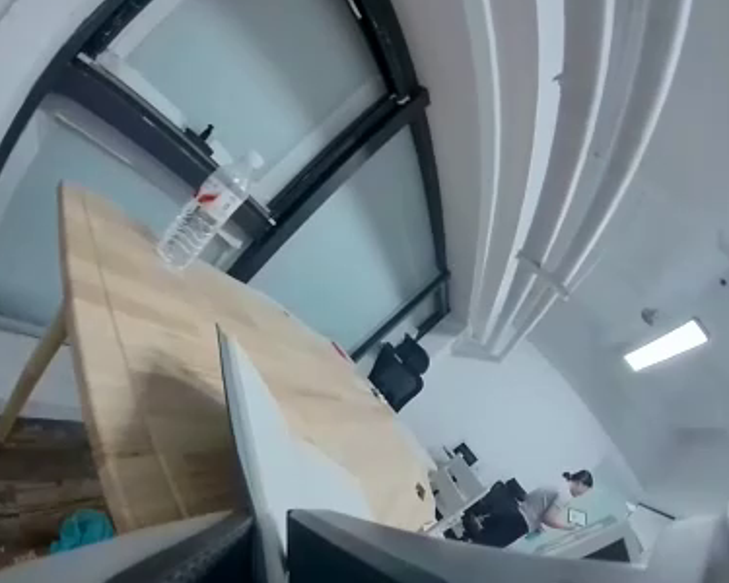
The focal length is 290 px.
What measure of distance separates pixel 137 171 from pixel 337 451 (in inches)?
37.19

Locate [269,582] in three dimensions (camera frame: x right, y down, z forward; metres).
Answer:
(-0.026, 0.099, 0.066)

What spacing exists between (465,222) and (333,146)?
1.03 metres

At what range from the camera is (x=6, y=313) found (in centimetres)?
52.9

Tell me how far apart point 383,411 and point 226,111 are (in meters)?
1.17

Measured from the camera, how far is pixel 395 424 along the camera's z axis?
1064 millimetres

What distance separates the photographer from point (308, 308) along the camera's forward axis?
178.0 cm

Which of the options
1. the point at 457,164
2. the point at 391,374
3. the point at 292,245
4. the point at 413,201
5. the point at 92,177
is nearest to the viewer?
the point at 92,177

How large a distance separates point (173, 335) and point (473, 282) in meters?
2.49

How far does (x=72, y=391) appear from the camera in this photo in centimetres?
63.5

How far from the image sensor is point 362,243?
176.9cm

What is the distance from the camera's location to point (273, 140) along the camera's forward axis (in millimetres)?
1025

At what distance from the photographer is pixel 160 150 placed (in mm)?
708

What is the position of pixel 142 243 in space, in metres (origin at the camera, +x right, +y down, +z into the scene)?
(-0.344, -0.097, 0.394)

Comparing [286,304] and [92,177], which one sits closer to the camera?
[92,177]

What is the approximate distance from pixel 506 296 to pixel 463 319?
29.43 inches

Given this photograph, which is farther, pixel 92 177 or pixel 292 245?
pixel 292 245

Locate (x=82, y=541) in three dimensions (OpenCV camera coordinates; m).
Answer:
(-0.663, 0.597, 0.321)

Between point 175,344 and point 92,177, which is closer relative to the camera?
point 175,344

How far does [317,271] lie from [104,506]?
4.745ft

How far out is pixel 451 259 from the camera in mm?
2519

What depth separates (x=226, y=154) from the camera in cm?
92.4

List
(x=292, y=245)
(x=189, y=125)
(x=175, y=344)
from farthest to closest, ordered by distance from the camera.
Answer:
(x=292, y=245)
(x=189, y=125)
(x=175, y=344)
